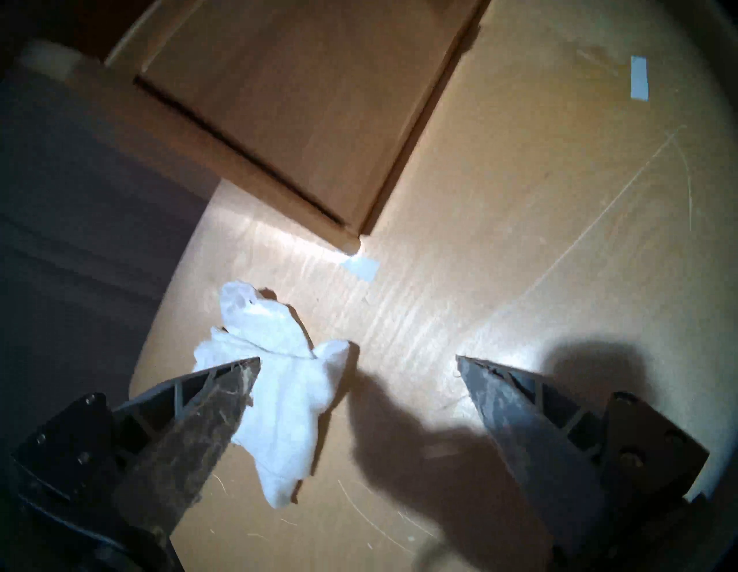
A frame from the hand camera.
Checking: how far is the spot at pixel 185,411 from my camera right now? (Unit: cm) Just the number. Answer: 6.7
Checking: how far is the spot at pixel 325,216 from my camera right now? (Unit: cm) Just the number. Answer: 17.6
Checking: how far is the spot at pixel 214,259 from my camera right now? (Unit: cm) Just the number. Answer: 34.2
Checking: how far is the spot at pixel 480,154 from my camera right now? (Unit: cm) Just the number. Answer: 16.7
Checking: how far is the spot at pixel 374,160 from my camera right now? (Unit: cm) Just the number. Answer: 18.1
